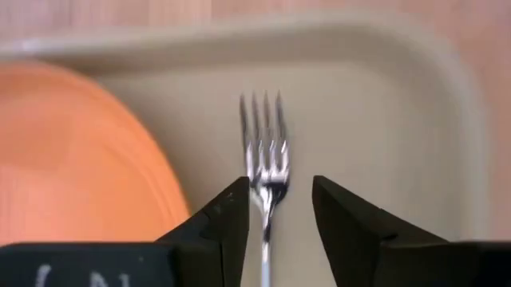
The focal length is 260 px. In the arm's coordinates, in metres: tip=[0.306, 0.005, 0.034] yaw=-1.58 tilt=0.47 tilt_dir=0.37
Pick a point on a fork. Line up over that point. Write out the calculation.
Fork: at (265, 147)
Going straight down, the gripper lands at: (288, 184)
Offset right in the picture: about -0.013 m
Offset up in the picture: about 0.022 m
Picture right, in the arm's axes = (cos(yaw), sin(yaw)) = (cos(-1.58), sin(-1.58)) = (-0.009, -1.000)
Picture up, in the arm's axes = (-sin(yaw), cos(yaw)) = (1.000, -0.009)
Move = offset right * picture right + offset up * picture up = -0.013 * (-0.009, -1.000) + 0.022 * (1.000, -0.009) = (0.022, 0.013) m
New position = tip + move = (0.306, 0.005) + (0.022, 0.013) = (0.328, 0.018) m
Length of the move = sqrt(0.022^2 + 0.013^2) = 0.026 m
Lined up before the move (within 0.02 m)? 0.026 >= 0.02, so no
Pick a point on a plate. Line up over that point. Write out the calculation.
Plate: at (72, 159)
Going straight down, the gripper lands at: (288, 184)
Offset right in the picture: about -0.149 m
Offset up in the picture: about 0.016 m
Picture right, in the arm's axes = (cos(yaw), sin(yaw)) = (cos(-1.58), sin(-1.58)) = (-0.009, -1.000)
Picture up, in the arm's axes = (-sin(yaw), cos(yaw)) = (1.000, -0.009)
Move = offset right * picture right + offset up * picture up = -0.149 * (-0.009, -1.000) + 0.016 * (1.000, -0.009) = (0.017, 0.149) m
New position = tip + move = (0.306, 0.005) + (0.017, 0.149) = (0.323, 0.154) m
Length of the move = sqrt(0.017^2 + 0.149^2) = 0.150 m
Lined up before the move (within 0.02 m)? 0.150 >= 0.02, so no
